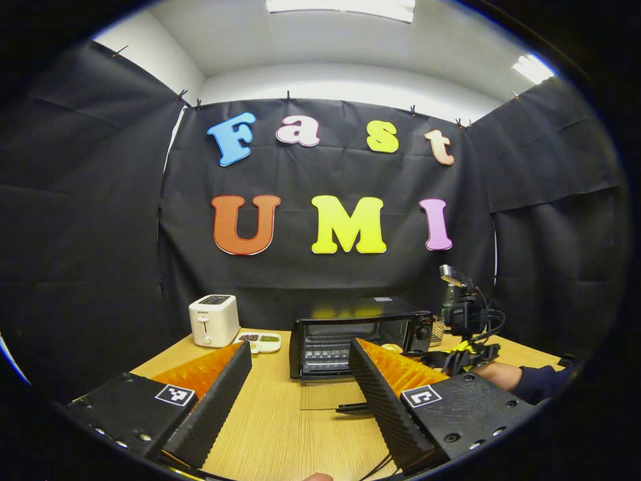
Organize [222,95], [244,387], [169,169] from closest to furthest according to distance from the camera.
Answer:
[244,387], [169,169], [222,95]

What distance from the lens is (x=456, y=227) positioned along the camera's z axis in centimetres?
101.7

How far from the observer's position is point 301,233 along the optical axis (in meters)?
0.967

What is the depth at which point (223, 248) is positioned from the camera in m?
0.904

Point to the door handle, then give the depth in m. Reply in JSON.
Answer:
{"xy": [353, 408], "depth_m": 0.292}

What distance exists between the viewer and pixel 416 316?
1.488 ft

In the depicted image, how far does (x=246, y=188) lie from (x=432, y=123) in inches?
49.14

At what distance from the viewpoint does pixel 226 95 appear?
41.20 inches

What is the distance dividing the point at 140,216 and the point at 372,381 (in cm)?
101.3

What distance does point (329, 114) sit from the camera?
41.94 inches

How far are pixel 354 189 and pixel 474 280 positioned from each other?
85.3 centimetres

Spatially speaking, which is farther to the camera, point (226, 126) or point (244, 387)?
point (226, 126)

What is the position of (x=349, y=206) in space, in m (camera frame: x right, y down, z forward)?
(0.139, -0.179, 1.021)

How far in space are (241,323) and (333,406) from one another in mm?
673

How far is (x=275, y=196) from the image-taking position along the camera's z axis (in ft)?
3.176

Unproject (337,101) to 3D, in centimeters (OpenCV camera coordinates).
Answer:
(11.9, -94.8, 107.4)

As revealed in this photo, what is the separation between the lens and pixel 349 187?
1031 mm
